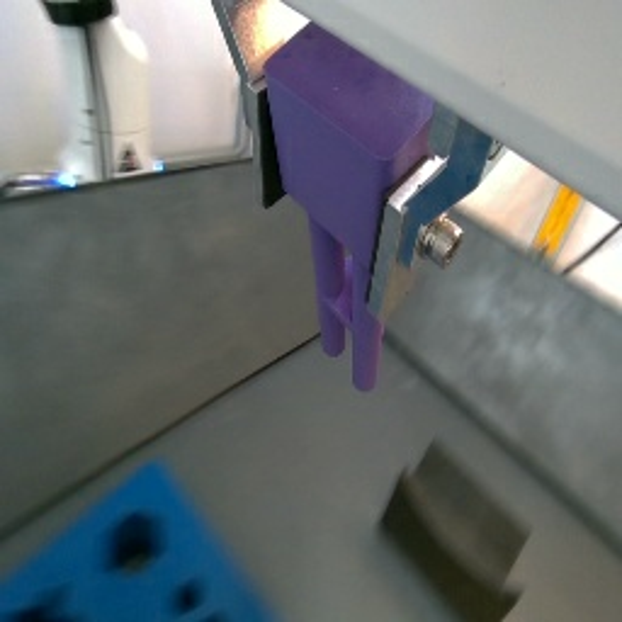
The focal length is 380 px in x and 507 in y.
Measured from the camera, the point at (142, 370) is 41.1 centimetres away.
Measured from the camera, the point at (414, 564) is 38.3 centimetres away.
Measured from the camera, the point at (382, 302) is 13.6 centimetres away.
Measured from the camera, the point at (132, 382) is 40.3 centimetres away.
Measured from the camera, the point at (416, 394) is 55.5 centimetres away.
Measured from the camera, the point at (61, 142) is 82.3 centimetres away.
